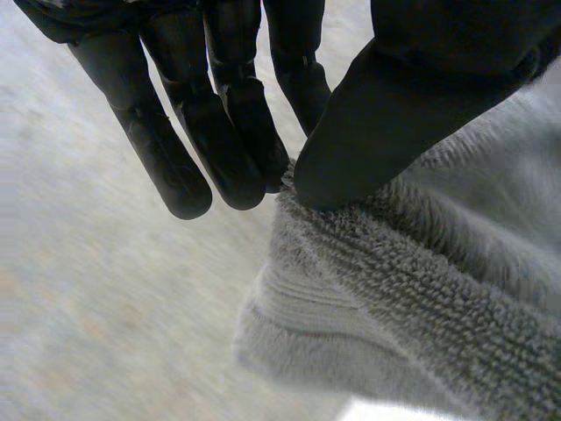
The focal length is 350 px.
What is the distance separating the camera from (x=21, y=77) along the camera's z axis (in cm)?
61.2

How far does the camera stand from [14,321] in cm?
54.3

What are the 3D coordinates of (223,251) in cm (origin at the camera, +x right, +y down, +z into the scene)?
(-11.0, 7.1, 65.1)

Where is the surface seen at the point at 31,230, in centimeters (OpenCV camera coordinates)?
(-41.9, 2.8, 57.4)

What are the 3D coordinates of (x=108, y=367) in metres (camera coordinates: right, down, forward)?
(-0.286, 0.254, 0.564)

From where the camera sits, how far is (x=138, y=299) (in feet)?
1.96

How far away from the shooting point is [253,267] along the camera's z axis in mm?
661

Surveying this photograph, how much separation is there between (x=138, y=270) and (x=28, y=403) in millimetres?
250

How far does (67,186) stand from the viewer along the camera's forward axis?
60.0 centimetres

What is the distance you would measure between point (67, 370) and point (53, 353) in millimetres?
36

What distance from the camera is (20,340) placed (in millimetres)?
540

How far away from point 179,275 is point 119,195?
0.18 metres

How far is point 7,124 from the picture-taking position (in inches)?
23.34

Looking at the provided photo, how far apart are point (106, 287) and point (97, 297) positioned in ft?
0.07

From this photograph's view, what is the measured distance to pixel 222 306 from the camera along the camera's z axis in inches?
24.84

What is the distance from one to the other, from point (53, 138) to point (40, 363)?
38.0cm

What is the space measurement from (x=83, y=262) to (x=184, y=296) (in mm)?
180

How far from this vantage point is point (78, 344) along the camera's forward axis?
0.56 metres
